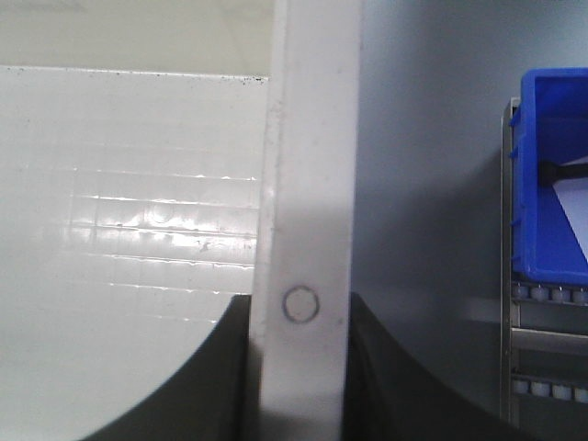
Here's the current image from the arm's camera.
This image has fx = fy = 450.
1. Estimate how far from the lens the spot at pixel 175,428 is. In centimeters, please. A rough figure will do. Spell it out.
Seven centimetres.
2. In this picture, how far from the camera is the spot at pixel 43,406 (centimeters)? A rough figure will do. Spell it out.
Thirty centimetres.
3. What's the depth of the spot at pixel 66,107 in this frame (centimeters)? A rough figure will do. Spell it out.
Thirty-three centimetres.
